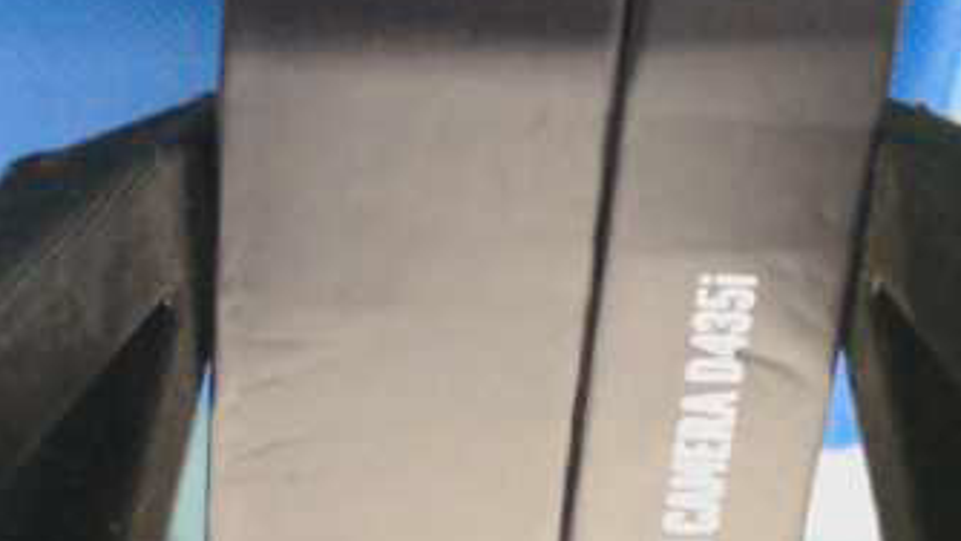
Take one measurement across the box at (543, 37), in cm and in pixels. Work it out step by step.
Real size ≈ 4.8 cm
Opposite edges: (225, 28), (895, 47)
Size in pixels = √((895 − 225)² + (47 − 28)²) = 670 px
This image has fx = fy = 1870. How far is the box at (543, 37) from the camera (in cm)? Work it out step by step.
Distance from the camera = focal length × real size ÷ size in pixels = 1870 × 4.8 ÷ 670 = 13.4 cm
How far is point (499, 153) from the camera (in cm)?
13.9
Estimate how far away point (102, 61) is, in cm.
23.7
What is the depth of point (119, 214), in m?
0.13
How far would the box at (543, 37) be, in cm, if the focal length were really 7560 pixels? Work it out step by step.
Distance from the camera = focal length × real size ÷ size in pixels = 7560 × 4.8 ÷ 670 = 54.2 cm
